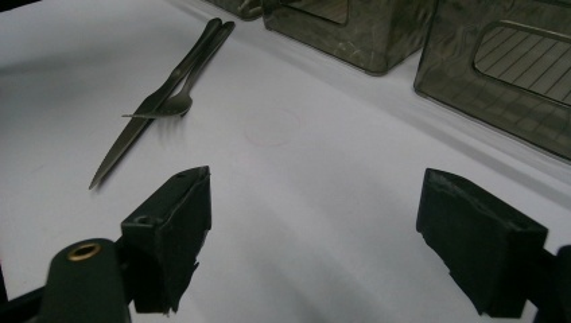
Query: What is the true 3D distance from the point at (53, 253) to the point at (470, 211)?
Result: It comes to 0.194 m.
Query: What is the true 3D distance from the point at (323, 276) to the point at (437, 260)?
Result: It comes to 0.052 m.
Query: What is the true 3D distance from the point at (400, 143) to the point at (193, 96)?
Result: It comes to 0.163 m.
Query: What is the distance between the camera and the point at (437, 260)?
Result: Somewhere near 0.133 m.
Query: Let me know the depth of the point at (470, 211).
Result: Somewhere near 0.074 m.
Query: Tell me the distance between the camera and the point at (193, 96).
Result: 0.238 m.
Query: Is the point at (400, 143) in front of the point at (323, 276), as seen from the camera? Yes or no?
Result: no
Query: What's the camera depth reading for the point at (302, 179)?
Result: 0.172 m, roughly.
